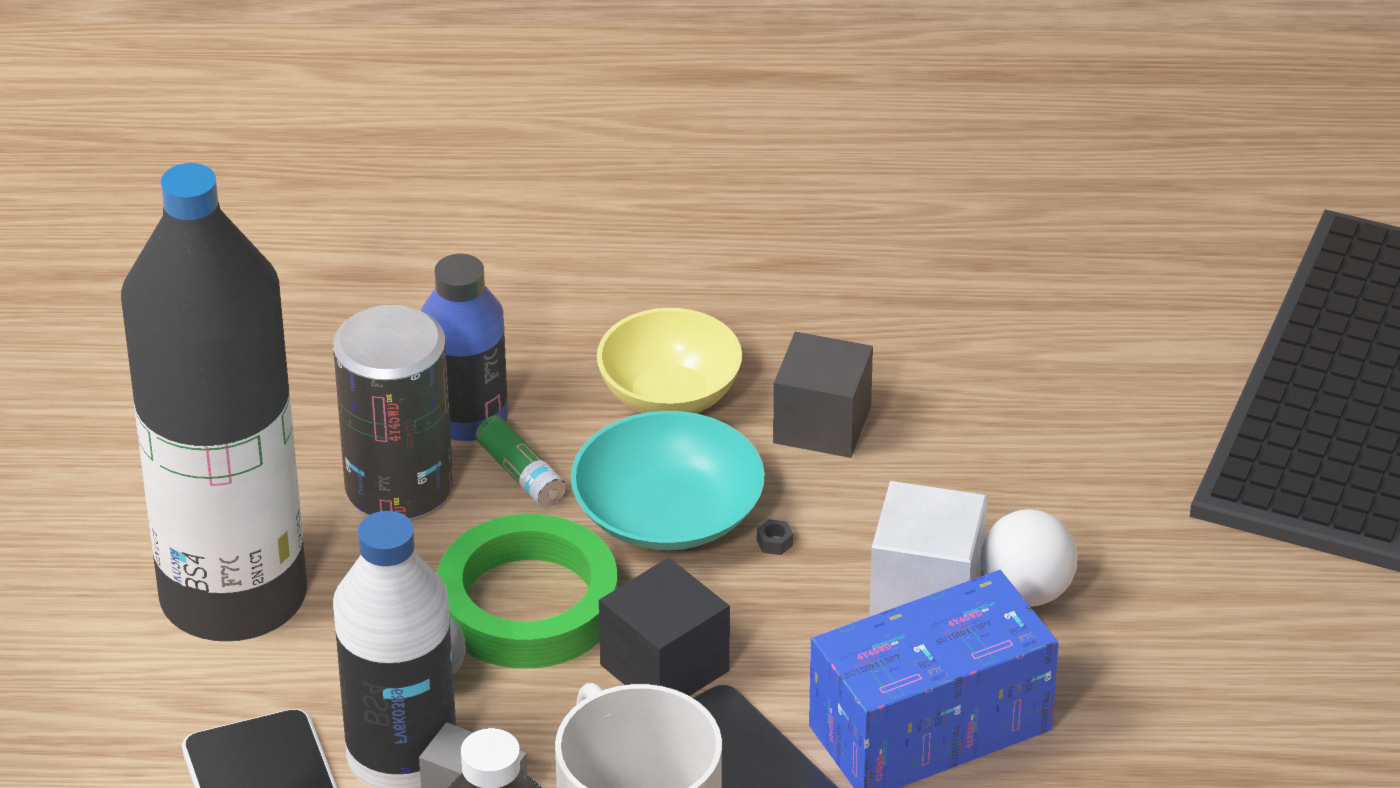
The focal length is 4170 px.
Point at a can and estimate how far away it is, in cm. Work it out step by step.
Position in the image: (393, 411)
Edges: (339, 415), (448, 409)
Span in the image = sqrt((448 - 339)**2 + (415 - 409)**2) = 109 px
True span ~ 6.4 cm
Depth = focal length * true span / span in the image = 4170 * 6.4 / 109 = 244.8 cm
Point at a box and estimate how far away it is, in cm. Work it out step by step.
Position in the image: (932, 683)
Edges: (811, 728), (1056, 639)
Span in the image = sqrt((1056 - 811)**2 + (728 - 639)**2) = 261 px
True span ~ 15.0 cm
Depth = focal length * true span / span in the image = 4170 * 15.0 / 261 = 239.7 cm
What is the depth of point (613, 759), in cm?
229.8
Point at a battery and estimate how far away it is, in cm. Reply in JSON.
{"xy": [520, 461], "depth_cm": 252.9}
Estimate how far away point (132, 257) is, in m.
2.704
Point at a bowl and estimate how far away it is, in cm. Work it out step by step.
Position in the image: (667, 479)
Edges: (571, 480), (763, 480)
Span in the image = 763 - 571 = 192 px
True span ~ 11.5 cm
Depth = focal length * true span / span in the image = 4170 * 11.5 / 192 = 249.8 cm
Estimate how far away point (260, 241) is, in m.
2.716
